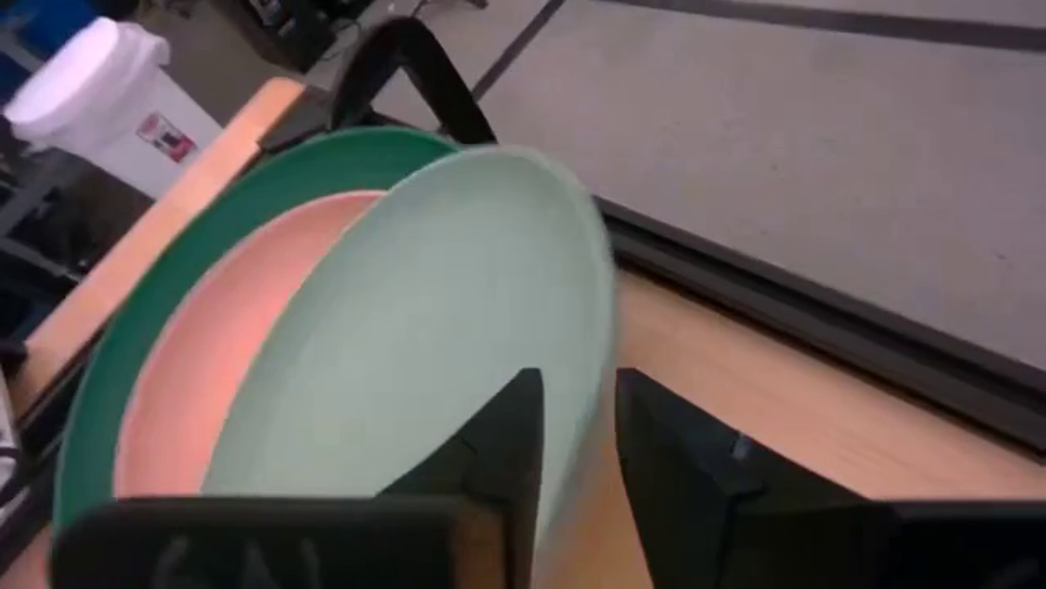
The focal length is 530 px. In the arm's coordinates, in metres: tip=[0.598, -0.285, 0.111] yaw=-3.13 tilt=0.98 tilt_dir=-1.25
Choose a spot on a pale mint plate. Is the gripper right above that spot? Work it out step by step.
Pale mint plate: at (427, 328)
Spot straight below the gripper: (620, 435)
Error right in the image ≈ -0.070 m
Error up in the image ≈ 0.052 m
Image right, in the arm's axes = (cos(yaw), sin(yaw)) = (cos(-3.13), sin(-3.13)) = (-1.000, -0.012)
Image up, in the arm's axes = (-sin(yaw), cos(yaw)) = (0.012, -1.000)
Move = error right · image right + error up · image up = -0.070 · (-1.000, -0.012) + 0.052 · (0.012, -1.000) = (0.071, -0.051) m
Goal = tip + move = (0.598, -0.285) + (0.071, -0.051) = (0.669, -0.336) m
Distance to move = √(0.071² + (-0.051)²) = 0.087 m
Lined up (within 0.02 m)? 0.087 ≥ 0.02, so no
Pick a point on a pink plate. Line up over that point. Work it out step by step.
Pink plate: at (229, 328)
Spot straight below the gripper: (620, 435)
Error right in the image ≈ -0.217 m
Error up in the image ≈ 0.095 m
Image right, in the arm's axes = (cos(yaw), sin(yaw)) = (cos(-3.13), sin(-3.13)) = (-1.000, -0.012)
Image up, in the arm's axes = (-sin(yaw), cos(yaw)) = (0.012, -1.000)
Move = error right · image right + error up · image up = -0.217 · (-1.000, -0.012) + 0.095 · (0.012, -1.000) = (0.218, -0.092) m
Goal = tip + move = (0.598, -0.285) + (0.218, -0.092) = (0.816, -0.377) m
Distance to move = √(0.218² + (-0.092)²) = 0.237 m
Lined up already (within 0.02 m)? 0.237 ≥ 0.02, so no
